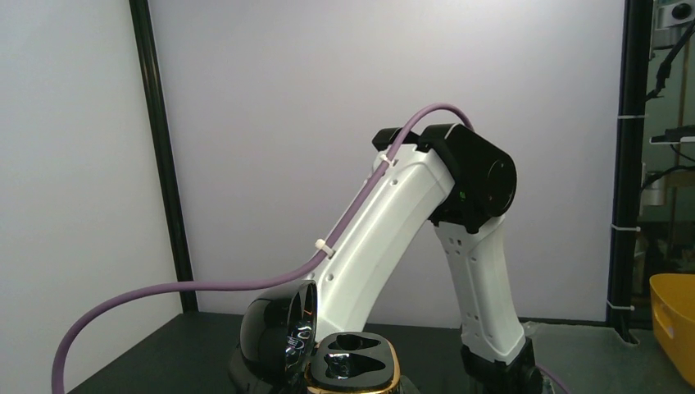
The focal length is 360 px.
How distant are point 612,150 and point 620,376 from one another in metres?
0.398

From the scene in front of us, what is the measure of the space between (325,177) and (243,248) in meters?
0.300

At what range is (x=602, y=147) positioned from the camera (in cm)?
67.5

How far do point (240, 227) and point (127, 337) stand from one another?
0.352m

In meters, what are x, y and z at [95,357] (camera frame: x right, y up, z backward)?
(-0.532, -0.329, -0.736)

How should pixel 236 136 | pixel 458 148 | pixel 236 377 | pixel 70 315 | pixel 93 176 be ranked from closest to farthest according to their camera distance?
1. pixel 236 377
2. pixel 458 148
3. pixel 70 315
4. pixel 93 176
5. pixel 236 136

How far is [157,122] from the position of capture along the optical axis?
0.887 m

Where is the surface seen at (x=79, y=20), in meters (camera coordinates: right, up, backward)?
(-0.548, 0.363, -0.714)

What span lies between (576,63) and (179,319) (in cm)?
105.4

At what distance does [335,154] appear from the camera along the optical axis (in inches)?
32.09

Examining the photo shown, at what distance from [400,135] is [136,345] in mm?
807

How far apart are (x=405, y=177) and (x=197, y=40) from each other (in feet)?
2.552

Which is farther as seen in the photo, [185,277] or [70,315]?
[185,277]

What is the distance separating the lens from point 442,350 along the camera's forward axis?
0.701 metres

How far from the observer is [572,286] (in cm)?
74.2

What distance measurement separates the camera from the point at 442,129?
0.968ft

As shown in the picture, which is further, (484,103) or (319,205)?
(319,205)

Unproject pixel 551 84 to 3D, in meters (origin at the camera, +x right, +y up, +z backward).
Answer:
(0.385, 0.219, -0.676)

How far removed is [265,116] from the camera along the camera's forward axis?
840 mm

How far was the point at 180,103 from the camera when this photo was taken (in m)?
0.888

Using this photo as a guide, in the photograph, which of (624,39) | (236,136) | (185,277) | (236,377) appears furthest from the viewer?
(185,277)

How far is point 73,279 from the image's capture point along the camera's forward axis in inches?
27.33
